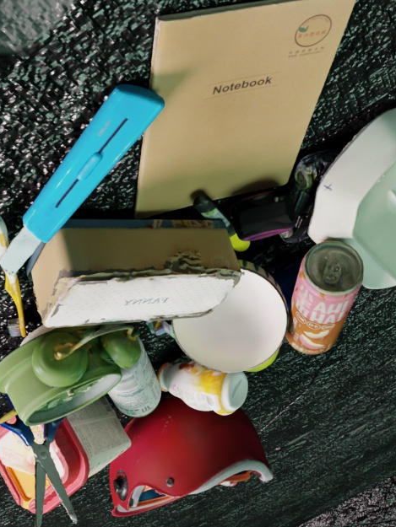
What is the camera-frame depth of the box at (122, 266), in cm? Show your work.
Edges: (30, 276), (239, 262)
Real size across the view ≈ 17.8 cm
Apparent size = √((239 - 30)² + (276 - 262)²) = 209 px
Focal length ≈ 770 px
Depth = focal length · real size / apparent size = 770 · 17.8 / 209 = 65.6 cm
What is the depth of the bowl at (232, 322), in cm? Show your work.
Edges: (187, 355), (279, 288)
Real size across the view ≈ 11.6 cm
Apparent size = √((279 - 187)² + (355 - 288)²) = 114 px
Depth = focal length · real size / apparent size = 770 · 11.6 / 114 = 78.4 cm
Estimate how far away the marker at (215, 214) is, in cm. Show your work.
Edges: (196, 196), (246, 250)
Real size across the view ≈ 6.7 cm
Apparent size = √((246 - 196)² + (250 - 196)²) = 74 px
Depth = focal length · real size / apparent size = 770 · 6.7 / 74 = 69.7 cm
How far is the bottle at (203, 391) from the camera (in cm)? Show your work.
Edges: (157, 377), (246, 396)
Real size across the view ≈ 10.8 cm
Apparent size = √((246 - 157)² + (396 - 377)²) = 91 px
Depth = focal length · real size / apparent size = 770 · 10.8 / 91 = 91.4 cm
